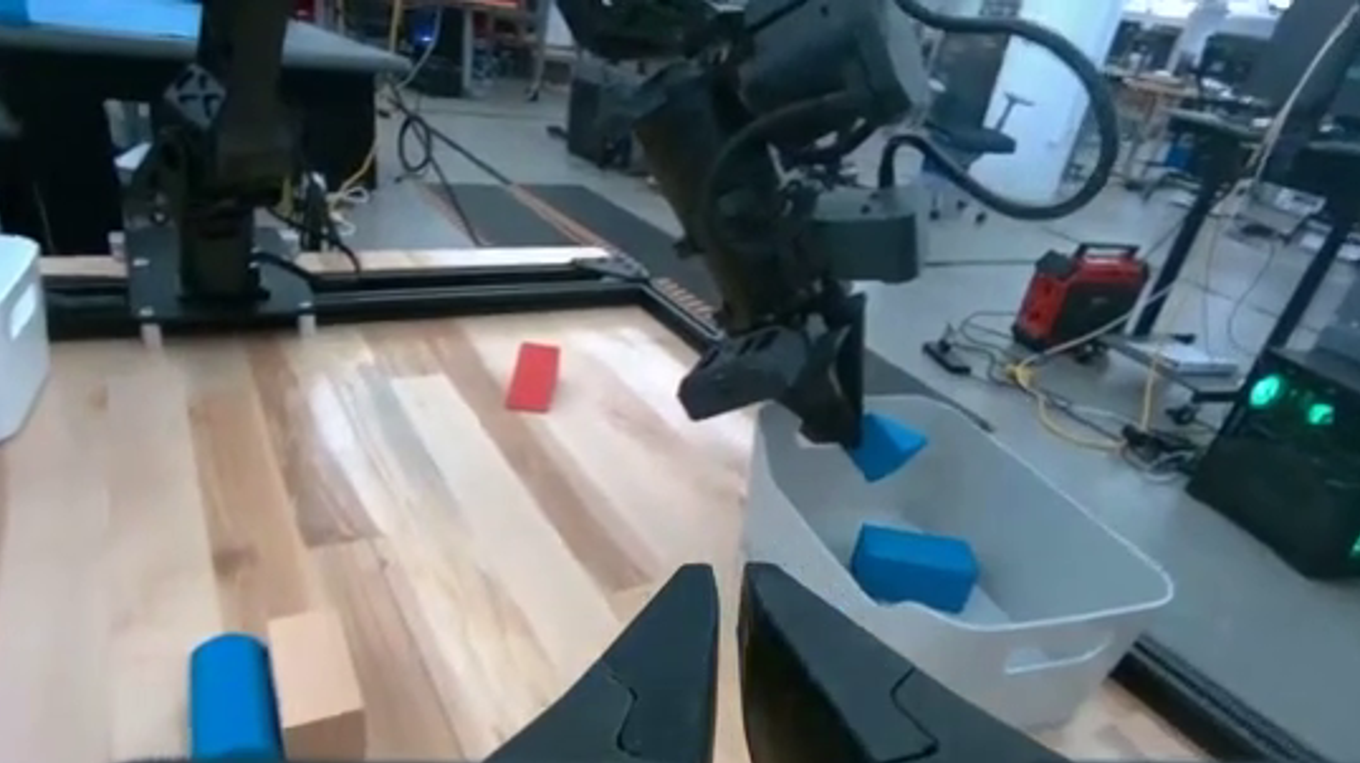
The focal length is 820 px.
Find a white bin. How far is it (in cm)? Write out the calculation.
Pixel: (1073, 592)
Opposite edges: (760, 425), (1121, 657)
Size in pixels = sqrt((1121 - 760)^2 + (657 - 425)^2) = 429 px
Actual size: about 21.2 cm
Depth = focal length * actual size / size in pixels = 820 * 21.2 / 429 = 40.5 cm
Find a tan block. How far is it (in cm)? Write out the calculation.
Pixel: (314, 670)
Opposite edges: (276, 695), (358, 682)
Size in pixels = sqrt((358 - 276)^2 + (695 - 682)^2) = 83 px
Actual size: about 3.0 cm
Depth = focal length * actual size / size in pixels = 820 * 3.0 / 83 = 29.6 cm
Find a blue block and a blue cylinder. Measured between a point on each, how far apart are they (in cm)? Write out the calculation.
Blue block: at (908, 567), depth: about 44.0 cm
Blue cylinder: at (233, 731), depth: about 29.3 cm
Offset across the image: about 29.0 cm
Depth offset = 44.0 - 29.3 = 14.7 cm
Total distance = sqrt(offset across the image^2 + depth offset^2) = sqrt(29.0^2 + 14.7^2) = 32.5 cm
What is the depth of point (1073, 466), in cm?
261.6
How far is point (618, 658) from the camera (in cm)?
7.7
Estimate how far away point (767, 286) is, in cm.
40.5
